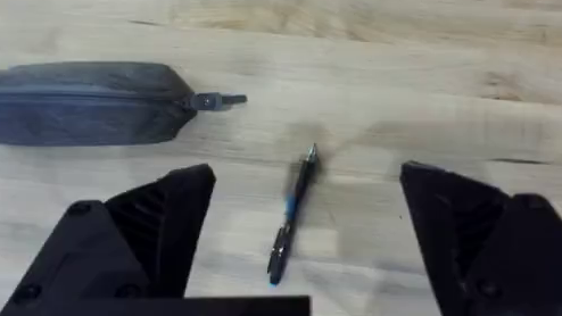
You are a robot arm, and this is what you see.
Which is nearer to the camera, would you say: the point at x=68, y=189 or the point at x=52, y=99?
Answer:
point at x=52, y=99
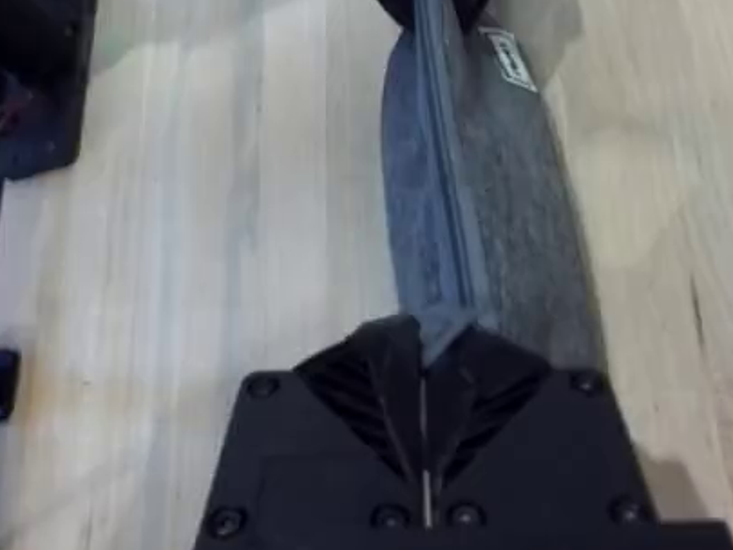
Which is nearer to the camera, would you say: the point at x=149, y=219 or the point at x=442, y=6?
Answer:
point at x=442, y=6
